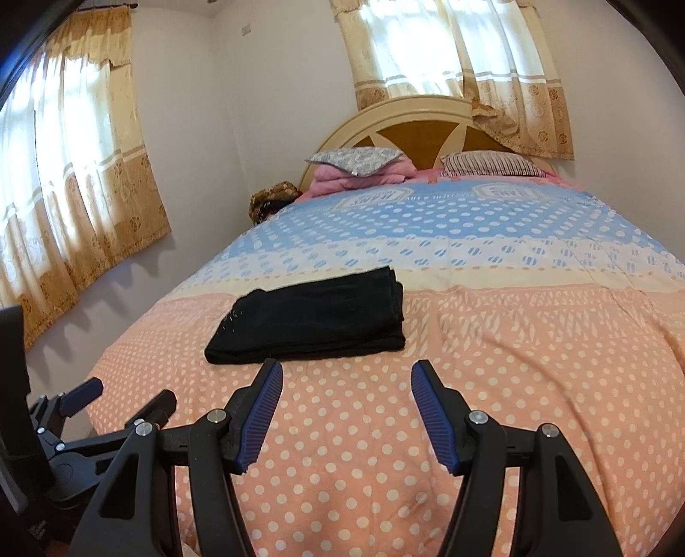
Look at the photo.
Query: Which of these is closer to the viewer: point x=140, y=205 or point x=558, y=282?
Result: Point x=558, y=282
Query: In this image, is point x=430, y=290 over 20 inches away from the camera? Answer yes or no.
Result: No
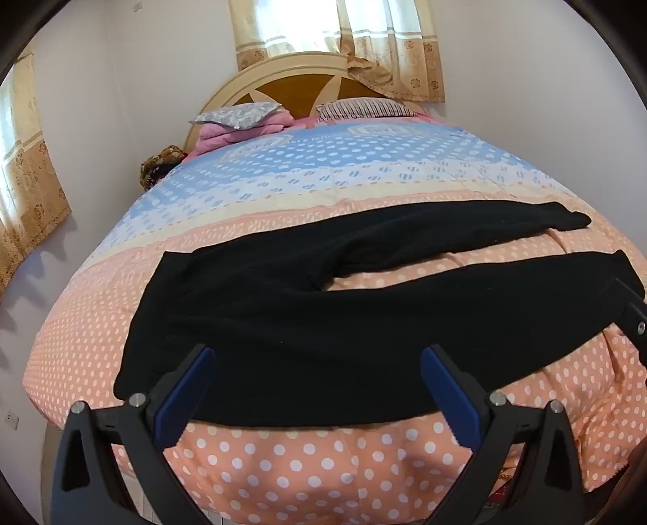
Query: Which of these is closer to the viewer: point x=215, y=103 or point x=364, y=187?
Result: Point x=364, y=187
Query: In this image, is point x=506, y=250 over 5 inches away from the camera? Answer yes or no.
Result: Yes
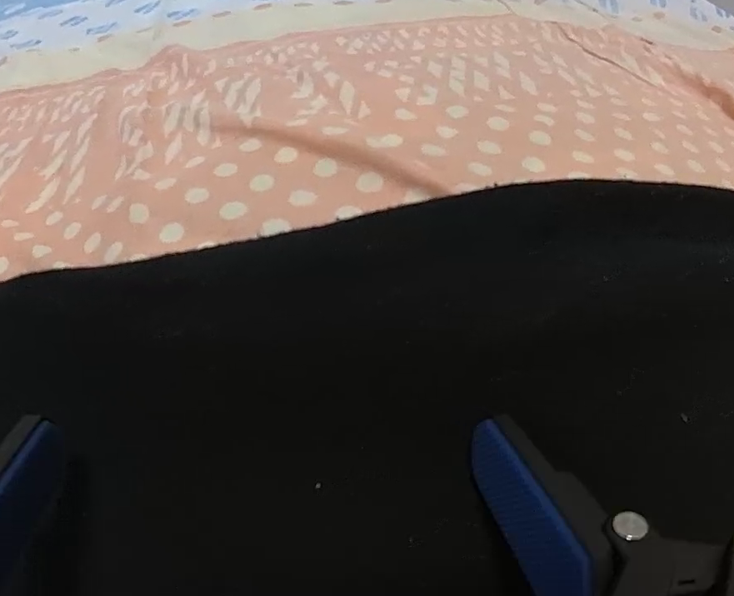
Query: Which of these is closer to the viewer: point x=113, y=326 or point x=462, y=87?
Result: Point x=113, y=326
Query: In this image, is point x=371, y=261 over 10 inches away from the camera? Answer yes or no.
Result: No
